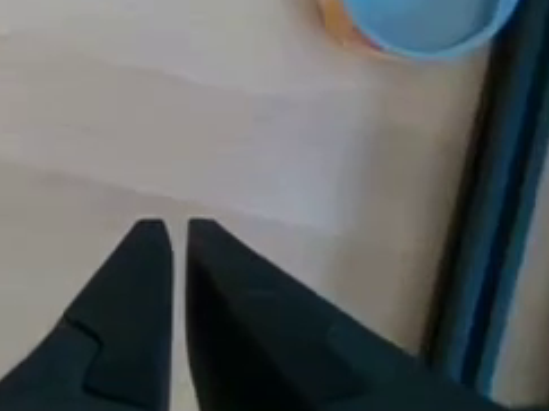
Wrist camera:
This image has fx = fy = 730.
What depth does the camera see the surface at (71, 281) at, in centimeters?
28.5 centimeters.
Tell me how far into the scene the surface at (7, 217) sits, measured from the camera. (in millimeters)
276 millimeters.
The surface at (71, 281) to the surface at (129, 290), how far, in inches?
8.6 inches.
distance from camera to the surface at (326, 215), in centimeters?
30.3 centimeters.
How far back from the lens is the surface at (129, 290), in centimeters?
7.9 centimeters.
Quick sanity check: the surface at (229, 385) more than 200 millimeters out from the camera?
No.
